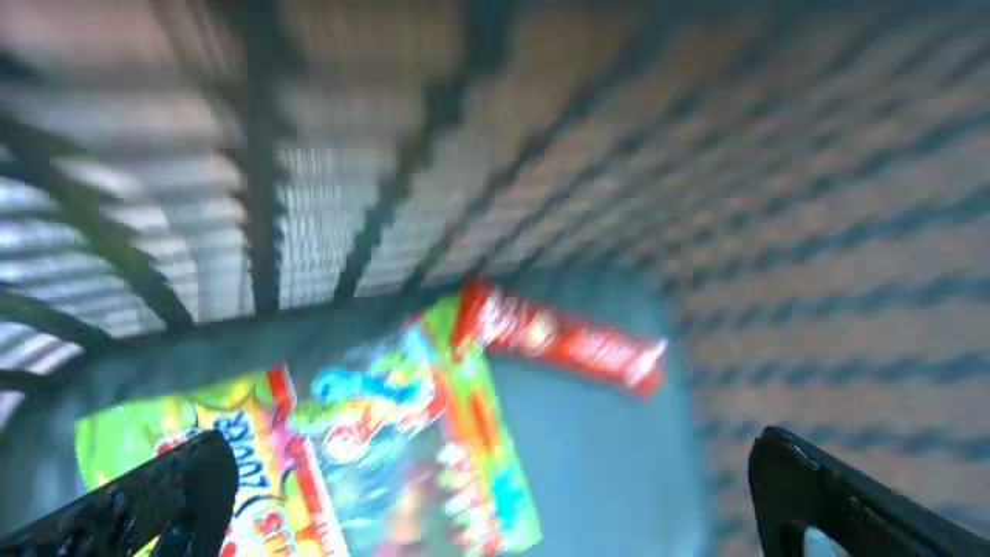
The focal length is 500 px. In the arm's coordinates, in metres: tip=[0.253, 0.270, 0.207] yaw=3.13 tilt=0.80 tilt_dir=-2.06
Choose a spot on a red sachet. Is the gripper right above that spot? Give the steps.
Red sachet: pixel (517, 325)
Spot straight below the gripper: (346, 420)
Gap right in the picture ≈ 0.097 m
Gap up in the picture ≈ 0.054 m
Picture right, in the arm's axes = (cos(yaw), sin(yaw)) = (cos(3.13), sin(3.13)) = (-1.000, 0.012)
Picture up, in the arm's axes = (-sin(yaw), cos(yaw)) = (-0.012, -1.000)
Move = gap right × picture right + gap up × picture up = 0.097 × (-1.000, 0.012) + 0.054 × (-0.012, -1.000) = (-0.098, -0.053) m
Goal = tip + move = (0.253, 0.270) + (-0.098, -0.053) = (0.155, 0.217) m
Length of the move = √((-0.098)² + (-0.053)²) = 0.111 m
Lined up (within 0.02 m)? 0.111 ≥ 0.02, so no
